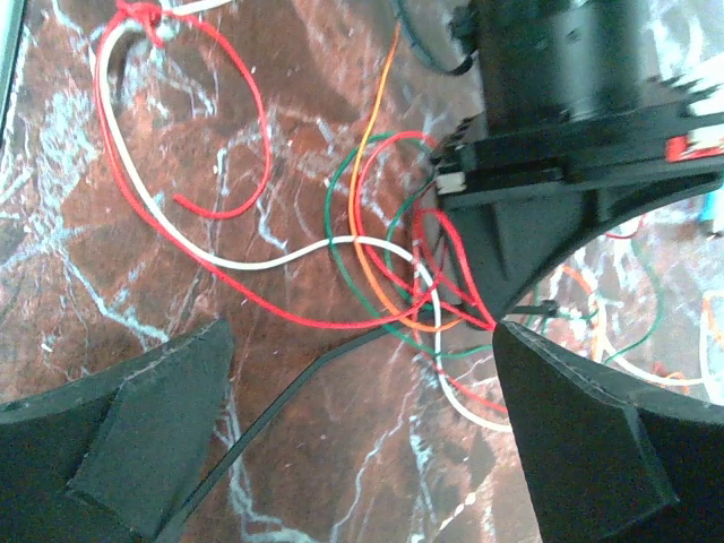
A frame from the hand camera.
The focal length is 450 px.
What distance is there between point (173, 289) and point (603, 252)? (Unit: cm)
31.2 cm

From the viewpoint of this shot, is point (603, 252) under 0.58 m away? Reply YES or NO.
YES

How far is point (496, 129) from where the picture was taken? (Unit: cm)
16.1 cm

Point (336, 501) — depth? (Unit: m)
0.189 m

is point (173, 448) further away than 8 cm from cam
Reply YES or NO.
YES

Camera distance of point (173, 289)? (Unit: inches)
6.2 in

